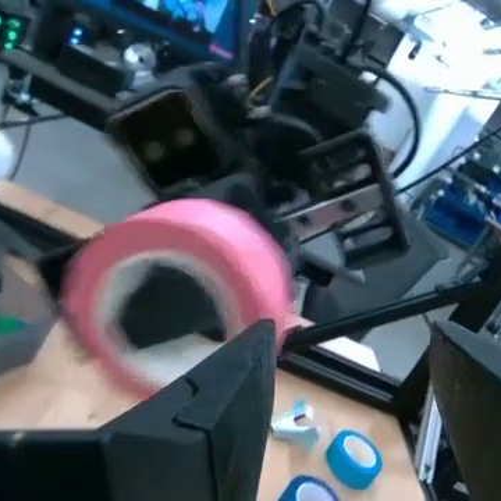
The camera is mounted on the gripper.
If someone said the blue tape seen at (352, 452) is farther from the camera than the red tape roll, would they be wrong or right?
right

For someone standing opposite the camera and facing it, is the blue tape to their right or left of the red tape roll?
left

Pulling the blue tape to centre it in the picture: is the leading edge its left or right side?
left

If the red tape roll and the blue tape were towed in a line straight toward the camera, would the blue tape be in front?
no

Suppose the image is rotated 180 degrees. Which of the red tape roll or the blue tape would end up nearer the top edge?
the blue tape

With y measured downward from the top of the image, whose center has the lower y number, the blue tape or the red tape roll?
the red tape roll

